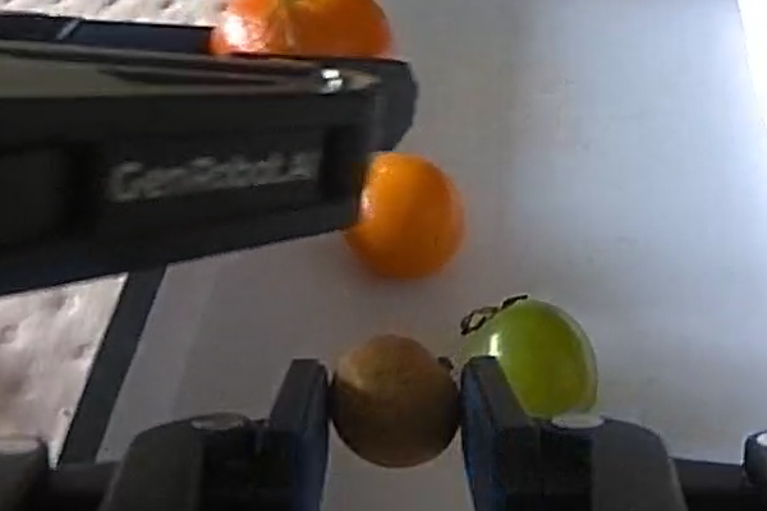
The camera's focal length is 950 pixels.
With the green fruit @ <538, 343> as the destination, does the small brown round fruit @ <389, 394> travel closer to the camera or farther from the camera? farther
The orange @ <410, 210> won't move. To reach it, does the small brown round fruit @ <389, 394> go up or down in the image? up
In terms of the image's left and right, which way does the small brown round fruit @ <389, 394> go to reach the green fruit @ <538, 343>? right
Taking the orange @ <410, 210> as the fixed target, in which direction, right or left, must the green fruit @ <538, 343> travel within the frame? left
